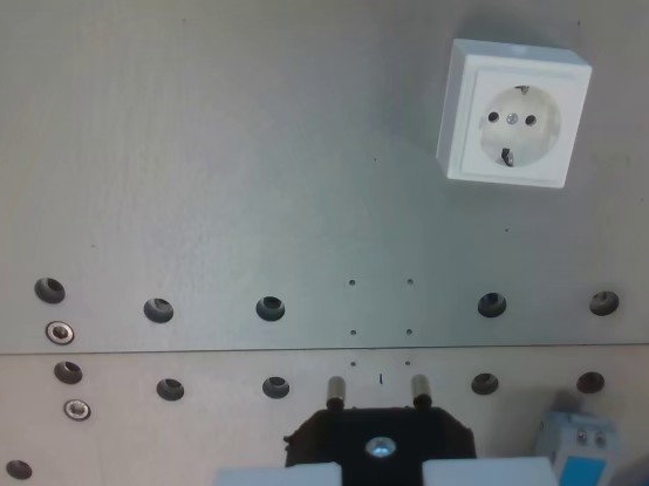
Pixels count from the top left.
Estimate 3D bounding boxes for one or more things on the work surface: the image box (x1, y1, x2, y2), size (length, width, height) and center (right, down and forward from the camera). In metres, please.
1. white power socket: [437, 40, 592, 187]; [0.062, 0.062, 0.053]; [0.093, -0.069, 0.366] m

